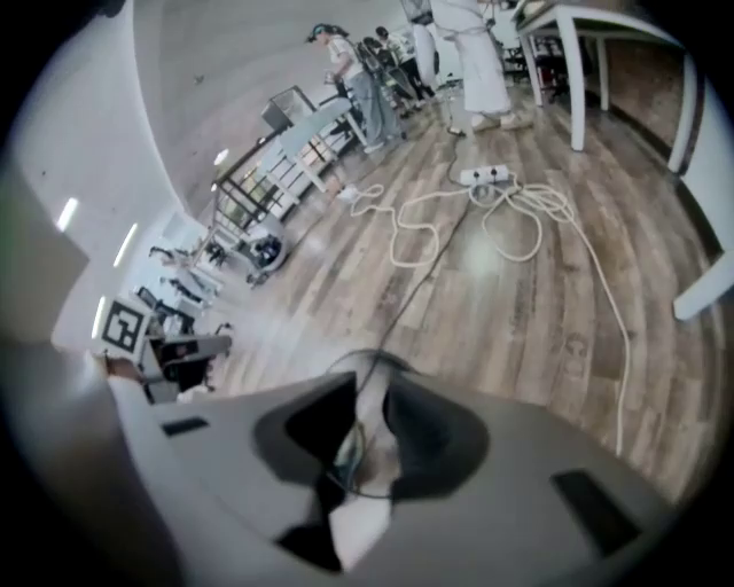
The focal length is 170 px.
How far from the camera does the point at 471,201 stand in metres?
0.650

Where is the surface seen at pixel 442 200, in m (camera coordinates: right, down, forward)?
(0.348, -0.427, 0.752)

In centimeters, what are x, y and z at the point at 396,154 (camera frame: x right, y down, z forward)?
(23.9, -124.9, 136.7)

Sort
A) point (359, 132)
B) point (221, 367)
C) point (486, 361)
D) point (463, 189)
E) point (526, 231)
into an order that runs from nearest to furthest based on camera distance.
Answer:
point (486, 361) → point (526, 231) → point (463, 189) → point (221, 367) → point (359, 132)

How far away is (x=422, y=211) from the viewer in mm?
781

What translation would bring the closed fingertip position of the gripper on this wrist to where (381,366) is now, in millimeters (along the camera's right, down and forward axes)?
(41, 202, 419)

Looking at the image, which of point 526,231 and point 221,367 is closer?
point 526,231

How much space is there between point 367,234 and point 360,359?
645mm

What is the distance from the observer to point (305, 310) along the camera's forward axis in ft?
2.889

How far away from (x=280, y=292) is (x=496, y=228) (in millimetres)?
1287

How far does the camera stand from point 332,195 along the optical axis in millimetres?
1602

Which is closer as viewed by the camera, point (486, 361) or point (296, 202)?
point (486, 361)

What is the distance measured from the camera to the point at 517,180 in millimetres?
555

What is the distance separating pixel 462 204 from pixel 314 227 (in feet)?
3.762

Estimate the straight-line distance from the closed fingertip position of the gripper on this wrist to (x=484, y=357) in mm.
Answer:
437

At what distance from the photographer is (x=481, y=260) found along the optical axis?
51.5 centimetres

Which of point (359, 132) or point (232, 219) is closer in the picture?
point (359, 132)

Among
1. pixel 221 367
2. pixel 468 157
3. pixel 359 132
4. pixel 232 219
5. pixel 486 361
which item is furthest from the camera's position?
pixel 232 219

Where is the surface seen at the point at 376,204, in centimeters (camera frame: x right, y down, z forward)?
(3.9, -53.2, 104.1)

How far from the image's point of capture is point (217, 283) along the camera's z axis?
2.814m

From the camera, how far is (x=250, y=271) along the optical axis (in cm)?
167.0

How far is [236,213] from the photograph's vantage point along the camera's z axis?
9.347ft

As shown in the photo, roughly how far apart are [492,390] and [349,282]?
676 millimetres

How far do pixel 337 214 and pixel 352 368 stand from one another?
1.115m

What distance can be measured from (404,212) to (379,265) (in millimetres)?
339

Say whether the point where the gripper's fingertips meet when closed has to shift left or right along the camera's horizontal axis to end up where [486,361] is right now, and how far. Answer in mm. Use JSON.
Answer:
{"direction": "right", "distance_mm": 310}

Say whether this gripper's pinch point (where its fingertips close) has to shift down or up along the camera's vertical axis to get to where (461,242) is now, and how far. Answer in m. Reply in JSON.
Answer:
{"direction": "up", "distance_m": 0.221}
